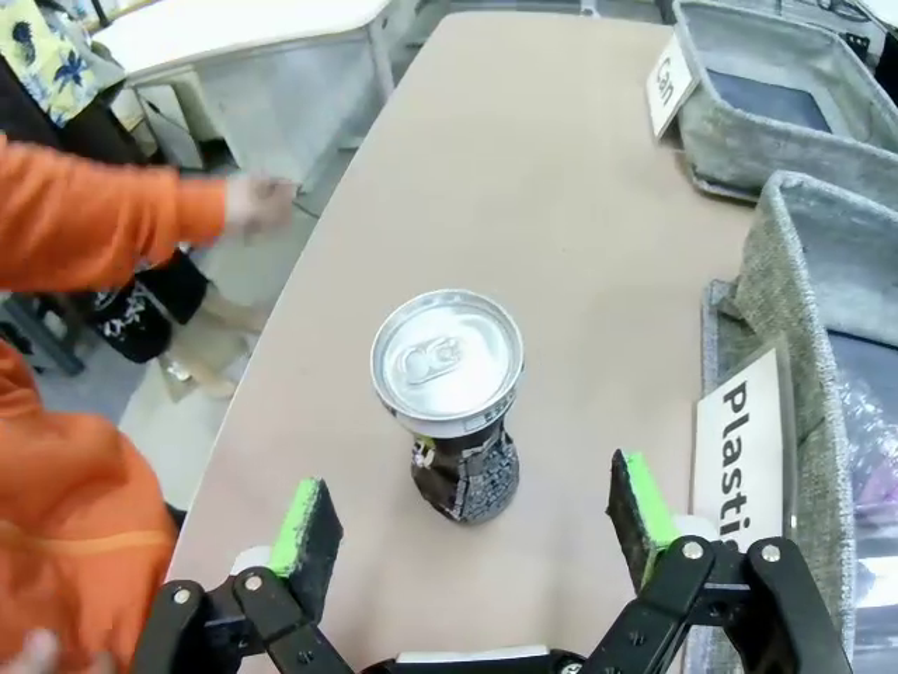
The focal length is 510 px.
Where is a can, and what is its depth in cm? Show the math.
Location: (446, 351)
Edge pixels: (385, 406), (510, 406)
Span in pixels = 510 - 385 = 125 px
Real span ≈ 4.2 cm
Depth = focal length * real span / span in pixels = 510 * 4.2 / 125 = 17.1 cm
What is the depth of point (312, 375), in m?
0.329
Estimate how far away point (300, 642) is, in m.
0.079
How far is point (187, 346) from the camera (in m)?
1.363
